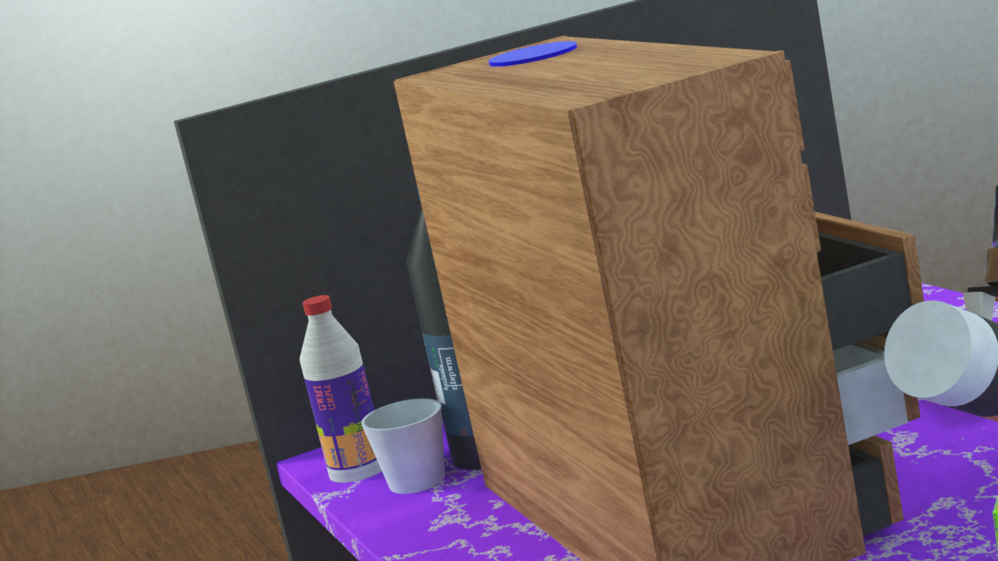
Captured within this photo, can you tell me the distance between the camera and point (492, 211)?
1.438m

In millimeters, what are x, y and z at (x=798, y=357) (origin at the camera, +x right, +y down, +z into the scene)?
(244, 62, 1327)

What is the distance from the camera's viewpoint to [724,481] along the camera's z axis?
1321 mm

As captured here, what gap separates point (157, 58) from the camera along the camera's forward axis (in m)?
4.472

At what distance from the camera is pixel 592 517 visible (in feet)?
4.681

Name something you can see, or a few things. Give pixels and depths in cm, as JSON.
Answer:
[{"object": "bottle", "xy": [337, 394], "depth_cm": 177.5}, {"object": "coaster", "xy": [532, 53], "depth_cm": 154.8}]

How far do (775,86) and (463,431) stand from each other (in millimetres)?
622

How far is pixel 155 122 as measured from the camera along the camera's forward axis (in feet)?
14.826

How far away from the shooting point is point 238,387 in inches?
185.85

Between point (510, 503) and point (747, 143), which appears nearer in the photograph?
point (747, 143)

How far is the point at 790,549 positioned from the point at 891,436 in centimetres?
30.3

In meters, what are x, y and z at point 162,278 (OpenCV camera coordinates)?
(-0.959, -0.007, 4.635)

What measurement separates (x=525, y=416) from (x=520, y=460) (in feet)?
0.242

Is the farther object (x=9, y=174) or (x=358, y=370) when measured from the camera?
(x=9, y=174)

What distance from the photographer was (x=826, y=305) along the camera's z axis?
134.6 centimetres

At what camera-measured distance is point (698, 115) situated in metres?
1.256

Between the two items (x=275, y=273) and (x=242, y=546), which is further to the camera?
(x=242, y=546)

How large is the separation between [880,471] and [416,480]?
0.533m
